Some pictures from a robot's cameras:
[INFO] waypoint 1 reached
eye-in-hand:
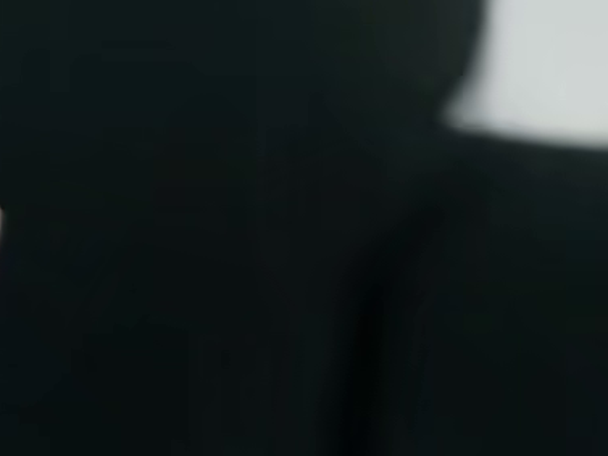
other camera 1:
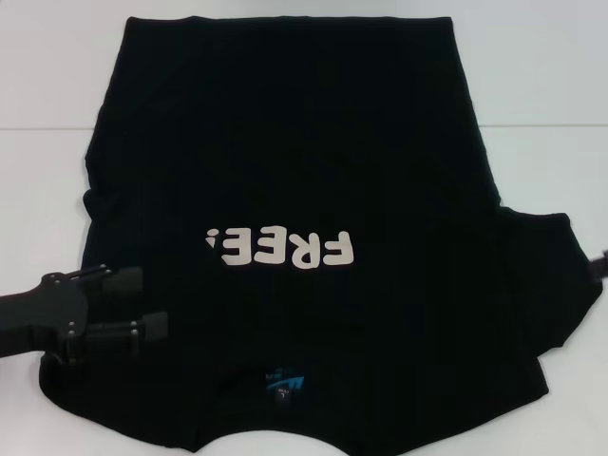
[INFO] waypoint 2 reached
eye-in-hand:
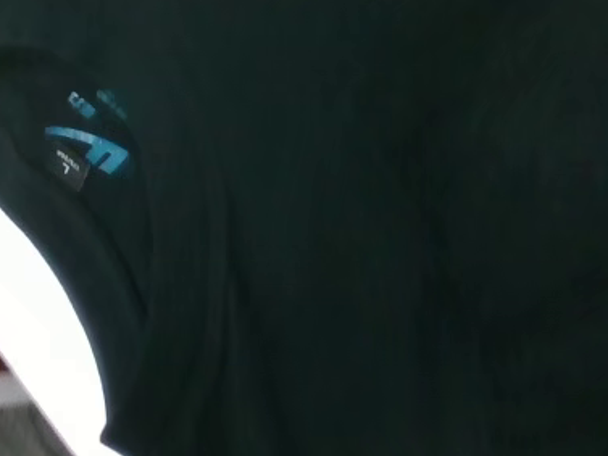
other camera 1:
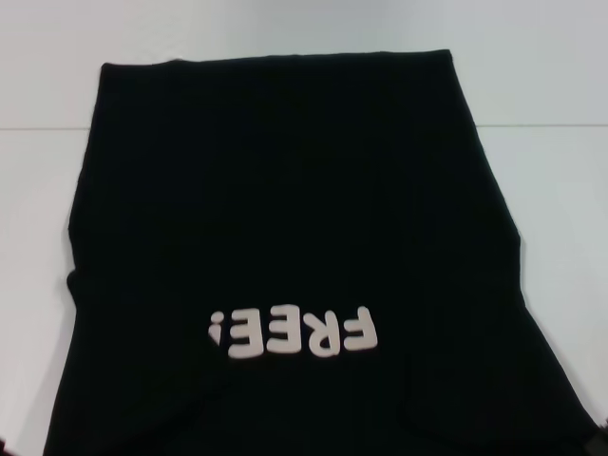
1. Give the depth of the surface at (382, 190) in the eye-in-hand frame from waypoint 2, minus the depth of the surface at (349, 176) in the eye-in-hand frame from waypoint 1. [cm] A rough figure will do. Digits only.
-5
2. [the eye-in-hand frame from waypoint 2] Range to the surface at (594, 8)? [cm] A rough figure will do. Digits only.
26
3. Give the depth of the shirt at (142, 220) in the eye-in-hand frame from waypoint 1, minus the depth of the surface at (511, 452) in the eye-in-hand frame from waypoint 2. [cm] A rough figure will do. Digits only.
10
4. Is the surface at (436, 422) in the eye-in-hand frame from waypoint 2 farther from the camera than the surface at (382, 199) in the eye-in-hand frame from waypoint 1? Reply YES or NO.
NO
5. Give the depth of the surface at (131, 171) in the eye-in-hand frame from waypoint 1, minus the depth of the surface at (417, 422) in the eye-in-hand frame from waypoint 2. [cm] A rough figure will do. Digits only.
10
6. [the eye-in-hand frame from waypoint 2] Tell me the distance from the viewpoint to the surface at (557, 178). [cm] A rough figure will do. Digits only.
26
